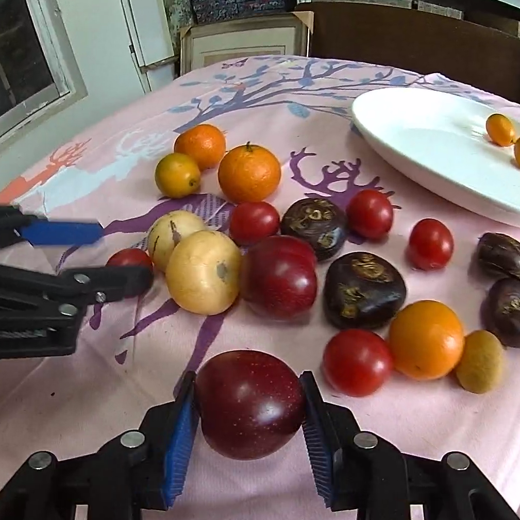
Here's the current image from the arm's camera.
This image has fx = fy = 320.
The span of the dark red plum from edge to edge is 1.4 inches.
